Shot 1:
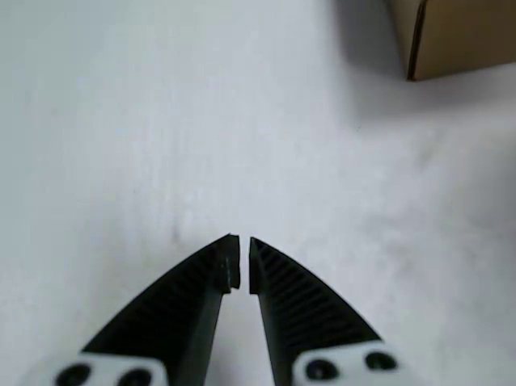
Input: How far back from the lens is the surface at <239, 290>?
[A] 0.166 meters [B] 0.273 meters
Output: [A]
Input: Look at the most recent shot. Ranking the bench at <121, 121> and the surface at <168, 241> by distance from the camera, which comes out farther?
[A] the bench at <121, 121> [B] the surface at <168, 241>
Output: [A]
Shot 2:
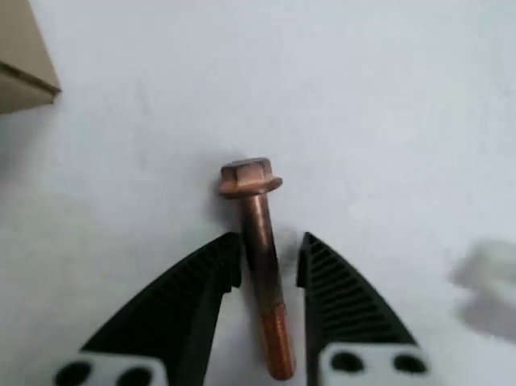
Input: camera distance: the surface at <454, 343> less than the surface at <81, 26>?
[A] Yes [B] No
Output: [B]
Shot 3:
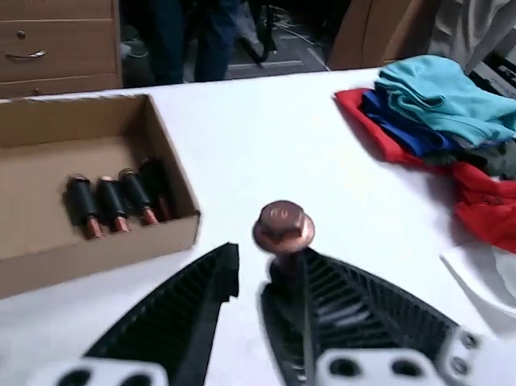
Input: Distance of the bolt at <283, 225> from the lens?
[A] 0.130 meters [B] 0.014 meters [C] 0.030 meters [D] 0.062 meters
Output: [A]
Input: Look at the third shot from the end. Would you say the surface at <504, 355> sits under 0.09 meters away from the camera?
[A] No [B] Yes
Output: [A]
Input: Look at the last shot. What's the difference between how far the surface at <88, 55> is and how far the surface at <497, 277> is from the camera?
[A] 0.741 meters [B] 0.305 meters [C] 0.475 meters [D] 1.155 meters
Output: [A]
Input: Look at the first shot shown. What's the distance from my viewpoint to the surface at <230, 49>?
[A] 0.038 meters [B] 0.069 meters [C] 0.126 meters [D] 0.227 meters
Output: [D]
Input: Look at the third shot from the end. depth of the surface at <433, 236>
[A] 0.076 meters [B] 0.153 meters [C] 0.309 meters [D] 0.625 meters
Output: [B]
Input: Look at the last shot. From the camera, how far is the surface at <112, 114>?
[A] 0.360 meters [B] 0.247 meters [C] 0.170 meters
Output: [A]
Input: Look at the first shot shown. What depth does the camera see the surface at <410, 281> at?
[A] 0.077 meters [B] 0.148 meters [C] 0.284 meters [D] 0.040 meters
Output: [B]
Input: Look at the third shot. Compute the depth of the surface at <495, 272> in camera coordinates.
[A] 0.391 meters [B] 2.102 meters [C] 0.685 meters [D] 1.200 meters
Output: [A]
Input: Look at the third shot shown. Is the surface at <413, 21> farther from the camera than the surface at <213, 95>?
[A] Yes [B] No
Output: [A]
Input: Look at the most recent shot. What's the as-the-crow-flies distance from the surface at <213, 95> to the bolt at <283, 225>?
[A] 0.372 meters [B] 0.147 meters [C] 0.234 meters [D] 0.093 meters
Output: [A]
